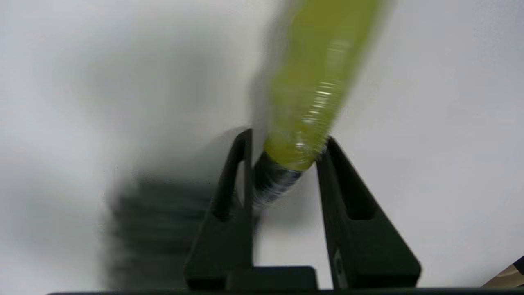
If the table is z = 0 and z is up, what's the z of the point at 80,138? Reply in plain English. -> Its height is 0.0 cm.
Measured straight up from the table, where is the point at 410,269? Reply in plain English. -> It's 7.4 cm up.
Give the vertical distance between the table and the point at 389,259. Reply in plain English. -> Its height is 7.2 cm.
